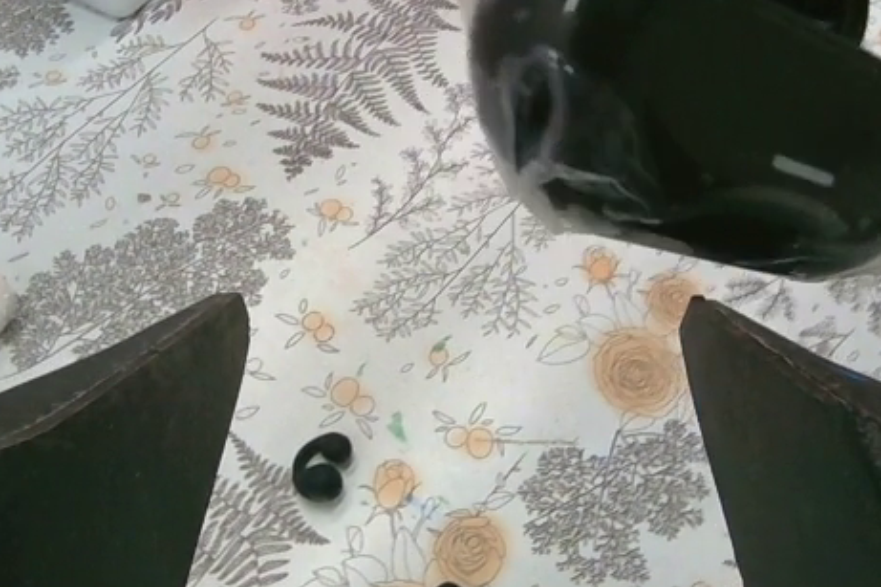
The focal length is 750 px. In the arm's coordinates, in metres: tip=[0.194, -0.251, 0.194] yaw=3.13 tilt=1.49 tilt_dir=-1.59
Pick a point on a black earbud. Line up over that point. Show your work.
Black earbud: at (320, 484)
Going straight down, the gripper lands at: (465, 315)
Error right in the image ≈ -0.044 m
Error up in the image ≈ 0.012 m (measured parallel to the ground, though from here the point appears below the landing spot)
Image right, in the arm's axes = (cos(yaw), sin(yaw)) = (cos(3.13), sin(3.13)) = (-1.000, 0.012)
Image up, in the arm's axes = (-sin(yaw), cos(yaw)) = (-0.012, -1.000)
Move = error right × image right + error up × image up = -0.044 × (-1.000, 0.012) + 0.012 × (-0.012, -1.000) = (0.044, -0.013) m
Target = tip + move = (0.194, -0.251) + (0.044, -0.013) = (0.238, -0.264) m
Length of the move = √(0.044² + (-0.013)²) = 0.046 m
Lined up before moving (within 0.02 m)? 0.046 ≥ 0.02, so no
